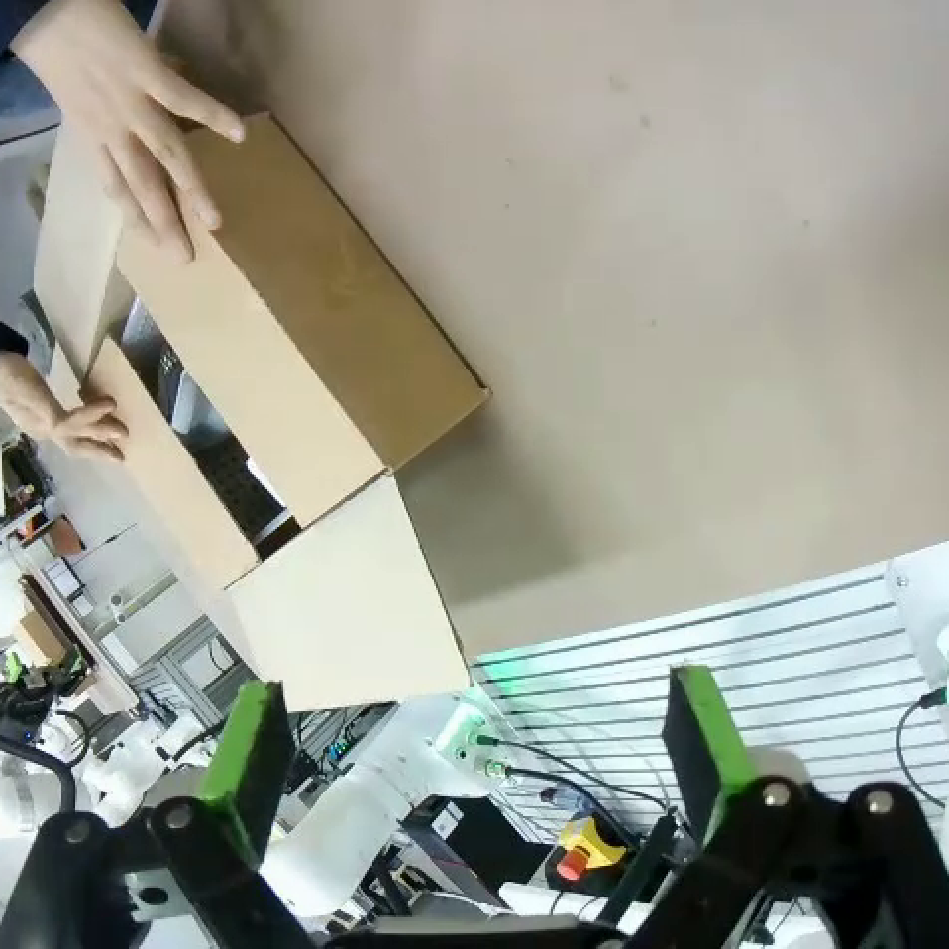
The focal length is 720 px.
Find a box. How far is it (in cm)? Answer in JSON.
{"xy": [298, 329], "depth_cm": 39.1}
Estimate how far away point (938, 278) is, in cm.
25.2
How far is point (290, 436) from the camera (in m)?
0.433
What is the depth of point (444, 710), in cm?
95.3
